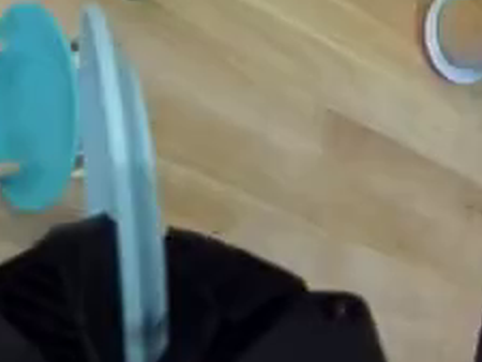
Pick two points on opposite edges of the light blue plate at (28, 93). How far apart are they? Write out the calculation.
Physical size ≈ 11.2 cm
Edges: (28, 3), (28, 210)
Size in the image = 210 - 3 = 207 px
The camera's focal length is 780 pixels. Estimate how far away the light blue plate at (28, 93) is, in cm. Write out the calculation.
Distance = focal length * physical size / size in the image = 780 * 11.2 / 207 = 42.2 cm
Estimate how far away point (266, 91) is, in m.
0.58
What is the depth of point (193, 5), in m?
0.56
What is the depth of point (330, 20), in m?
0.62
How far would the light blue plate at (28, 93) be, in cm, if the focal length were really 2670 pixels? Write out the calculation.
Distance = focal length * physical size / size in the image = 2670 * 11.2 / 207 = 144.5 cm
